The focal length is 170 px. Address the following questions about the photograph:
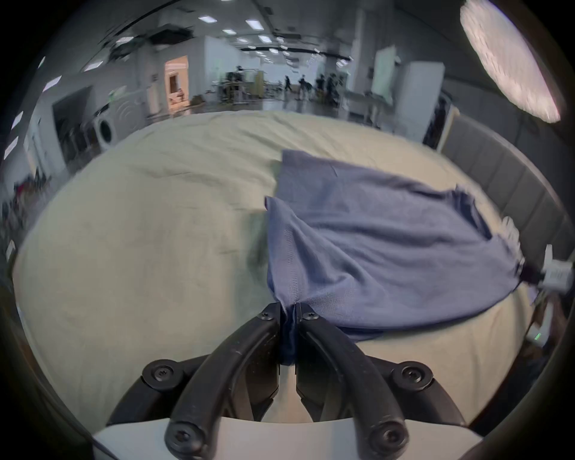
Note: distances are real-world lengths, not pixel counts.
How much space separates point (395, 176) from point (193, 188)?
0.356 metres

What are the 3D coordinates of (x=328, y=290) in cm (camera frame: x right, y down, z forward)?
(3.1, 4.6, 12.2)

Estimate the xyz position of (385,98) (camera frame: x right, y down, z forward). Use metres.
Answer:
(1.994, -2.714, 2.401)

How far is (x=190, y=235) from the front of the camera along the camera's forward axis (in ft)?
0.537

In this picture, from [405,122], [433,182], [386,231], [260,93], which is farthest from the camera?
[260,93]

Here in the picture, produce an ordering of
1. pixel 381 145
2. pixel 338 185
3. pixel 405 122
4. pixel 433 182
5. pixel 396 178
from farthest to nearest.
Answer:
pixel 405 122, pixel 381 145, pixel 433 182, pixel 396 178, pixel 338 185

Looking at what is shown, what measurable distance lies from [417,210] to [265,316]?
0.289m

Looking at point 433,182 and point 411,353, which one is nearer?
point 411,353

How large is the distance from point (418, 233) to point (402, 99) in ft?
12.668

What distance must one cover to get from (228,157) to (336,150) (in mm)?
252

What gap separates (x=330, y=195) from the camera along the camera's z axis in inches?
8.70

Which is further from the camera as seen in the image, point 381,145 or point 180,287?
point 381,145

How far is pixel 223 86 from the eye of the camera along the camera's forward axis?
4.218 metres

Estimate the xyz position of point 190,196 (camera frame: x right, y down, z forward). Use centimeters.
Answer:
(-13.4, -4.8, 20.8)

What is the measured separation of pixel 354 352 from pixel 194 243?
16.4 cm

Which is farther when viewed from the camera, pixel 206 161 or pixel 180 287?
pixel 206 161

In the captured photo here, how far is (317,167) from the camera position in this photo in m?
0.264

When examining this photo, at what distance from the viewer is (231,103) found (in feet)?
14.543

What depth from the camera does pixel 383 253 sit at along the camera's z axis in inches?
6.34

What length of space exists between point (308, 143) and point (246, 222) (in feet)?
1.029

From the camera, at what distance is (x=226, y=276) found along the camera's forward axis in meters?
0.138

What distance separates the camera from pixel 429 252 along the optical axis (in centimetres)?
16.6
